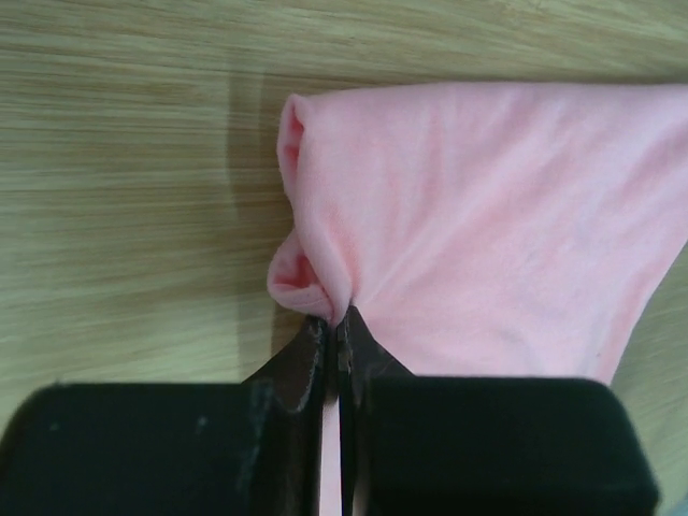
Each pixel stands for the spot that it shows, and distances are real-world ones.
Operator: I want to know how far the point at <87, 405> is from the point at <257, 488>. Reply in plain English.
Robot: In the real scene, the point at <87, 405> and the point at <257, 488> are separated by 15 millimeters, point to point.
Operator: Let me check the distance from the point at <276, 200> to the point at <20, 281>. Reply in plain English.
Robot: Between the point at <276, 200> and the point at <20, 281>, the distance is 76 millimeters.
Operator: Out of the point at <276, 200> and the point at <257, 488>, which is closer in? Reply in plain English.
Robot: In the comparison between the point at <276, 200> and the point at <257, 488>, the closer to the camera is the point at <257, 488>.
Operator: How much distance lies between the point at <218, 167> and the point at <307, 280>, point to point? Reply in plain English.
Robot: The point at <218, 167> and the point at <307, 280> sit about 47 millimeters from each other.
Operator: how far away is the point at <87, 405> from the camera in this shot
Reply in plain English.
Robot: The camera is separated from the point at <87, 405> by 32 millimeters.
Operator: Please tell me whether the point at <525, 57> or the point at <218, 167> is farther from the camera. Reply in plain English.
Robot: Of the pair the point at <525, 57> and the point at <218, 167>, the one farther out is the point at <525, 57>.
